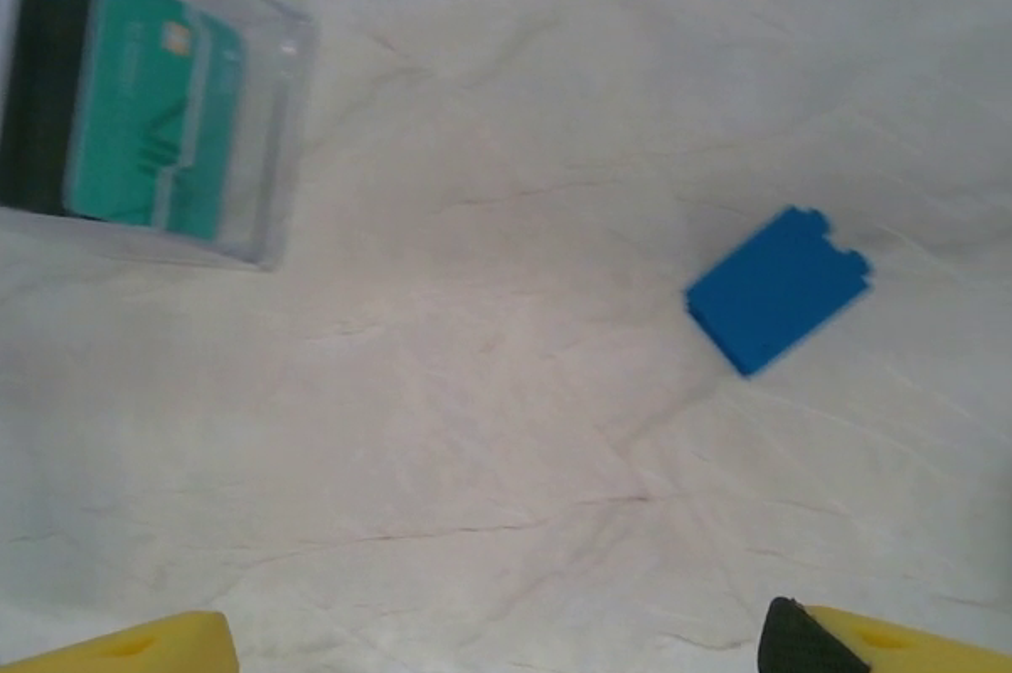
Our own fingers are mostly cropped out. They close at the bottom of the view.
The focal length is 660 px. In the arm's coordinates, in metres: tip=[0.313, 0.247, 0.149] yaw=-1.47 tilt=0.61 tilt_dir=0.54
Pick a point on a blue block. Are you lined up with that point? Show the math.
Blue block: pixel (788, 281)
Where the gripper would land if lowered vertically: (615, 530)
Gap right in the image: about 0.054 m
Gap up in the image: about 0.073 m
Image right, in the arm's axes = (cos(yaw), sin(yaw)) = (cos(-1.47), sin(-1.47)) = (0.101, -0.995)
Image up, in the arm's axes = (-sin(yaw), cos(yaw)) = (0.995, 0.101)
Move = gap right * image right + gap up * image up = 0.054 * (0.101, -0.995) + 0.073 * (0.995, 0.101) = (0.078, -0.046) m
Goal = tip + move = (0.313, 0.247) + (0.078, -0.046) = (0.391, 0.201) m
Distance to move = sqrt(0.078^2 + (-0.046)^2) = 0.091 m
Lined up (within 0.02 m)? 0.091 >= 0.02, so no
